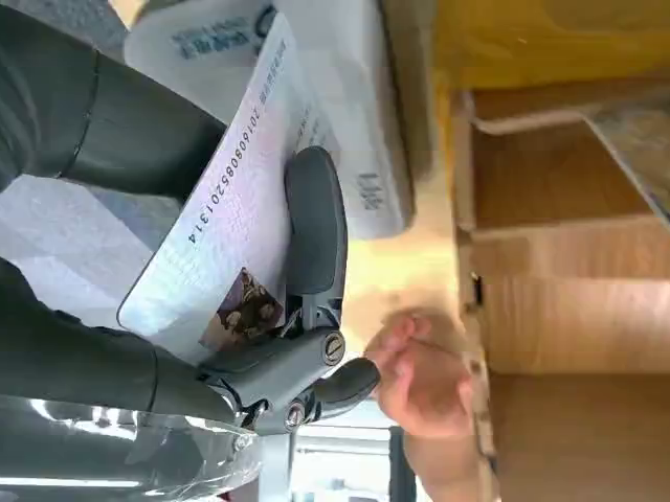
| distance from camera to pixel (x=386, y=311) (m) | 0.357 |
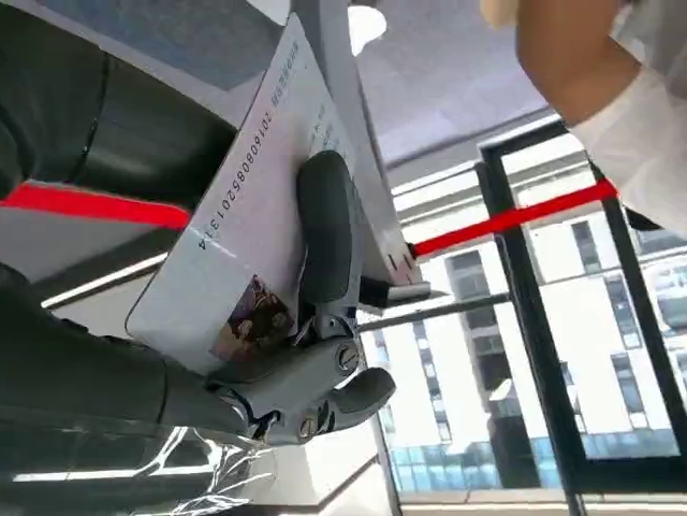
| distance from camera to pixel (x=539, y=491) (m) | 2.944 |
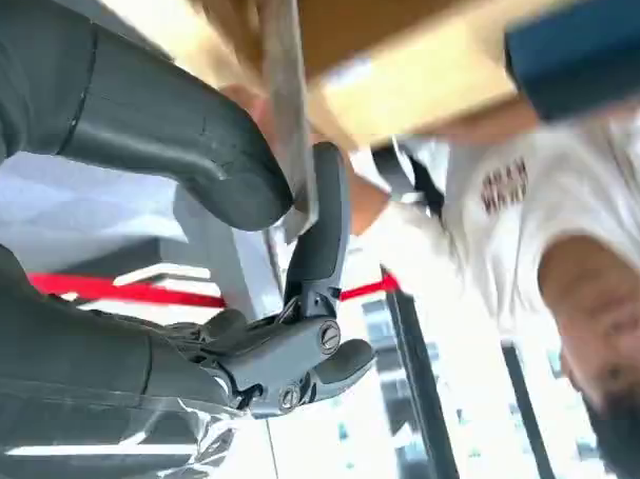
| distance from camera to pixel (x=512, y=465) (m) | 2.805 |
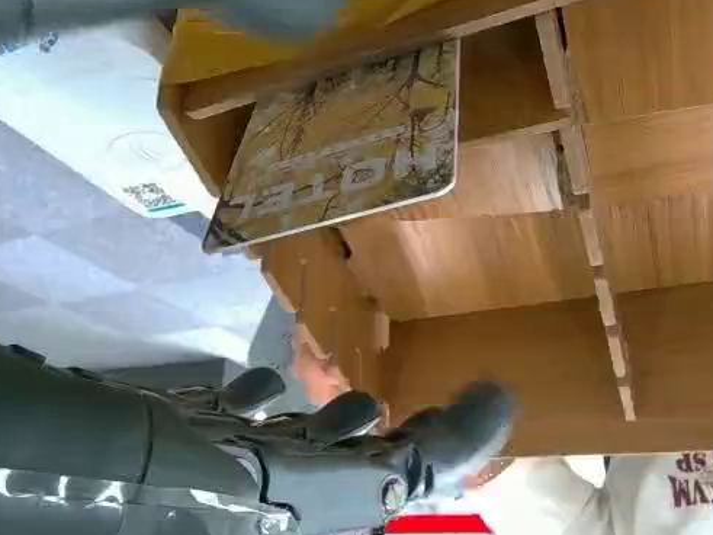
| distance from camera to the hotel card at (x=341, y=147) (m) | 0.131 |
